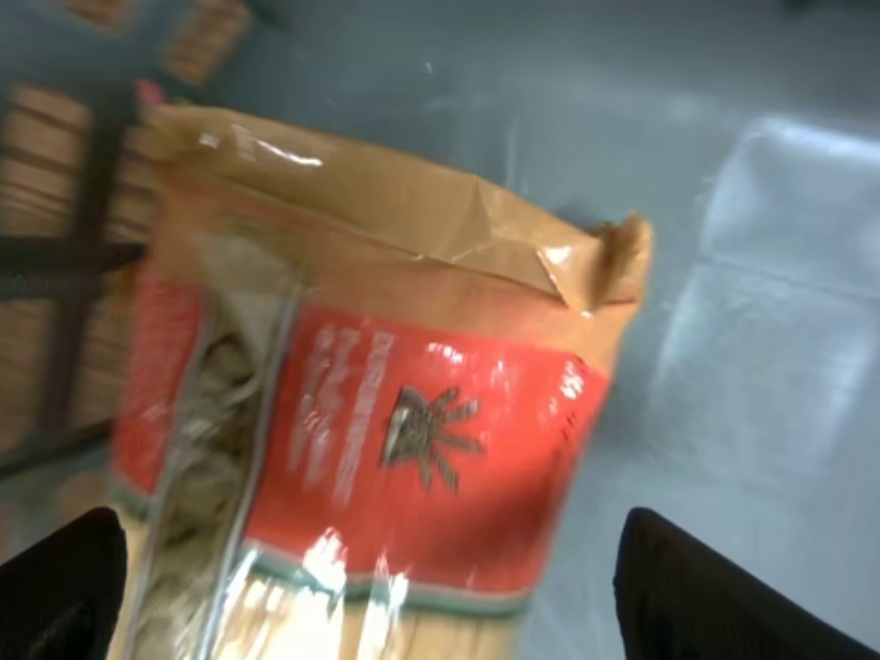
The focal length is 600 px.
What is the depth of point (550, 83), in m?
0.115
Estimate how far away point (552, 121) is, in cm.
11.7
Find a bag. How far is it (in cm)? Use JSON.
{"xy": [382, 314], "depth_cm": 9.2}
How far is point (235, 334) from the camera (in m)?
0.096
